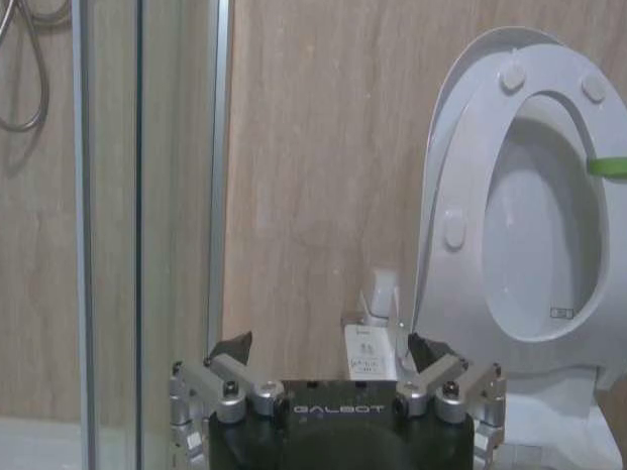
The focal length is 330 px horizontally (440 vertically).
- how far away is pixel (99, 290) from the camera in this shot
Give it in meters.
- Pixel (99, 290) sits about 0.429 m away.
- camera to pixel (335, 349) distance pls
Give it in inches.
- Roughly 32.8 in.
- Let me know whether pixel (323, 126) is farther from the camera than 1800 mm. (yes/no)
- No.
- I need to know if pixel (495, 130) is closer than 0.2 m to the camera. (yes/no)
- No.
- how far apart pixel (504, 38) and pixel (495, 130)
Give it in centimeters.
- ~17.6 cm
